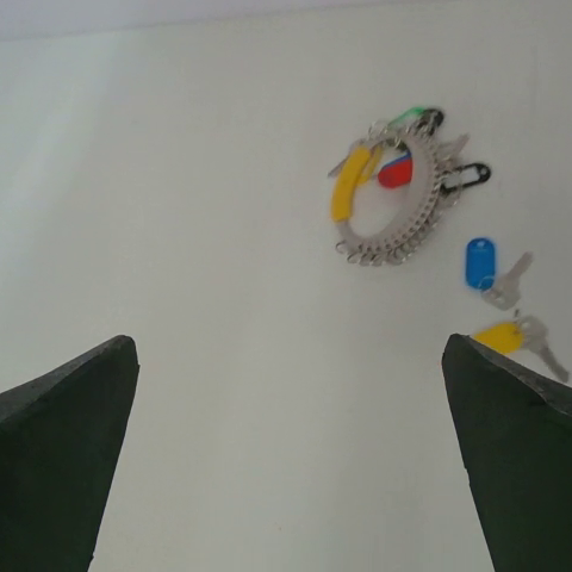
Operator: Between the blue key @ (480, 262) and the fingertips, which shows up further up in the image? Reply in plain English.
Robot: The blue key @ (480, 262) is further up in the image.
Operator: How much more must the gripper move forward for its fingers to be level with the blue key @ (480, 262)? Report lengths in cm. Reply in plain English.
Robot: The approach depth from the fingertips to the blue key @ (480, 262) is about 18.7 centimetres.
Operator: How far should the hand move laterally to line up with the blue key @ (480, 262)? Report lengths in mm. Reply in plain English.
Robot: Measured left/right from the fingertips, the blue key @ (480, 262) sits 149 millimetres right.
